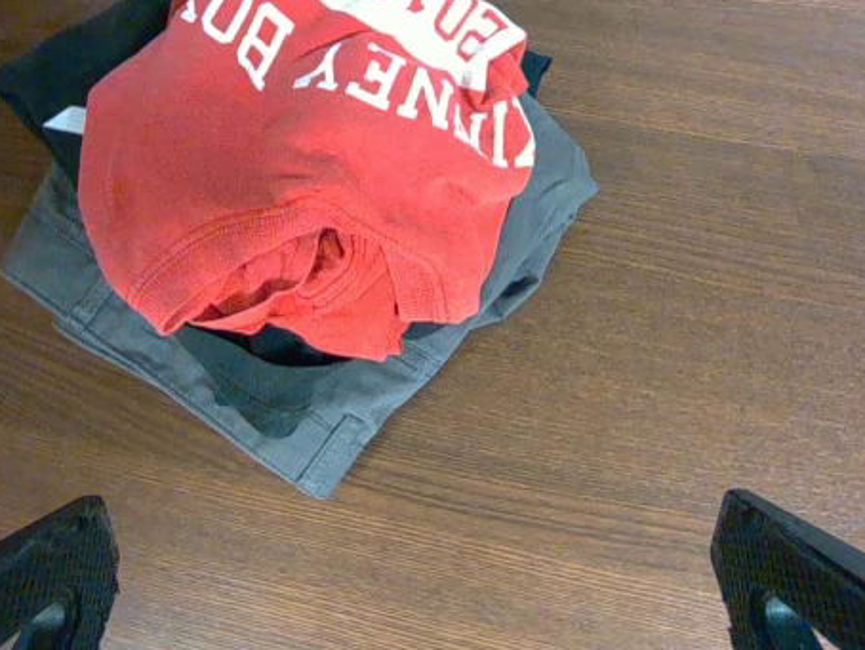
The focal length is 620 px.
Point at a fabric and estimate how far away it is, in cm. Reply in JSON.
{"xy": [313, 229], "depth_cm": 26.9}
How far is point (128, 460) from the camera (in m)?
0.370
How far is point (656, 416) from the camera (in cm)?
36.0
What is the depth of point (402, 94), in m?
0.290
